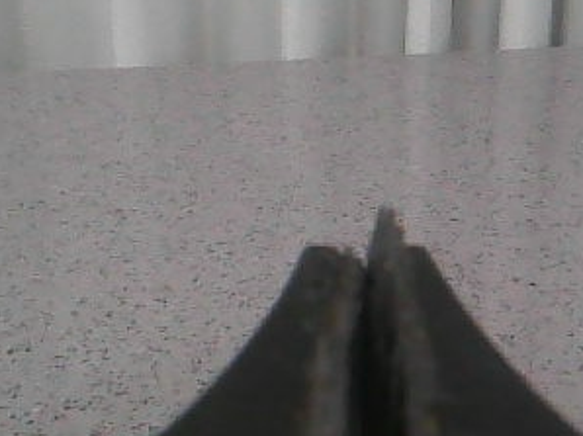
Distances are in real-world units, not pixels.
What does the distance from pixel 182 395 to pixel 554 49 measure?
1.698ft

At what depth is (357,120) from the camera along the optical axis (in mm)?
657

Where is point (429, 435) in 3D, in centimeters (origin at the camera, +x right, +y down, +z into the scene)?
(1.1, 1.7, 8.0)

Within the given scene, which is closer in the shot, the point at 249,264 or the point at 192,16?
the point at 249,264

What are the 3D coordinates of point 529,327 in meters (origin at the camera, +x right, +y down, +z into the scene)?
(0.107, 0.049, 0.434)

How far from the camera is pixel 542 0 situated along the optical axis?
798 millimetres

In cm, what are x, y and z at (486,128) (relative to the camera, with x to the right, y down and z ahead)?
(13.2, -6.0, 64.1)

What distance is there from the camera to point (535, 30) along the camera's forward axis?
80.6cm

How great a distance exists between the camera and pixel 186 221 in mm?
533

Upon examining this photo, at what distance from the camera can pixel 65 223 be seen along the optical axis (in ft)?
1.753

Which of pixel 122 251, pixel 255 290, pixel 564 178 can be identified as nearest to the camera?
pixel 255 290

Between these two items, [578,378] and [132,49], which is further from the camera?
[132,49]

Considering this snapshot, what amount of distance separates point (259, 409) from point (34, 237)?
0.459 metres

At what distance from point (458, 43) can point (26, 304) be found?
0.480 metres

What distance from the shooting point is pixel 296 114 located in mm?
670

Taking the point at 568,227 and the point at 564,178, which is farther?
the point at 564,178

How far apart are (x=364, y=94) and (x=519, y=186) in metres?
0.181

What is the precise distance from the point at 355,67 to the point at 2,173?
29.2cm

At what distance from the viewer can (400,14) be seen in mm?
790

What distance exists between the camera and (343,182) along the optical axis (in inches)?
22.44

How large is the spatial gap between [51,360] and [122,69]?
0.379 metres

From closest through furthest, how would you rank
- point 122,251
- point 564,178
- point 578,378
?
point 578,378 → point 122,251 → point 564,178

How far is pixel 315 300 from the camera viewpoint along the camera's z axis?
105mm
